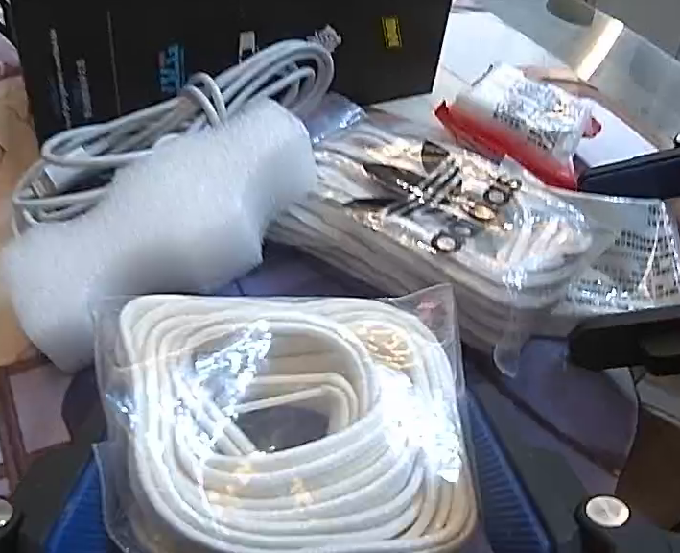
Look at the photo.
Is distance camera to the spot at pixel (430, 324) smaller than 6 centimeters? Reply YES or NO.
NO

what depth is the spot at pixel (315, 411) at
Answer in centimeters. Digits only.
11.1

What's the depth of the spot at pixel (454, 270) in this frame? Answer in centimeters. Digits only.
15.3

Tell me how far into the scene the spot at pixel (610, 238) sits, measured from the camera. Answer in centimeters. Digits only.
18.4

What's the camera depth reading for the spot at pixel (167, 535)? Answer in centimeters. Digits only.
8.8

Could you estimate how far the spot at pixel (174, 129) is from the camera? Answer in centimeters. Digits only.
18.6

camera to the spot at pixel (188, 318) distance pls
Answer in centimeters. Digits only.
11.7

